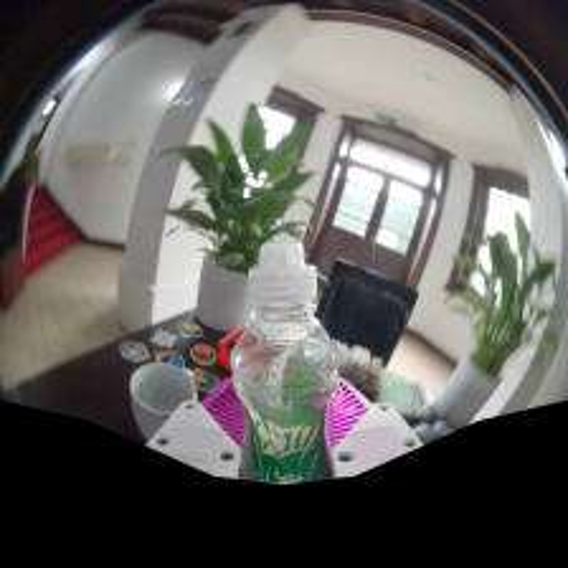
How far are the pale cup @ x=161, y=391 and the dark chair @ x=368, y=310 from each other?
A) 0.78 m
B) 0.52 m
A
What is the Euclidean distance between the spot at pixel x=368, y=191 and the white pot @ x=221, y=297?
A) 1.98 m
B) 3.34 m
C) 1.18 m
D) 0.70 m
B
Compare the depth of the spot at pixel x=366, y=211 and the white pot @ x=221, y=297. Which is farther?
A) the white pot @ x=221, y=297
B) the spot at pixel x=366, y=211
B
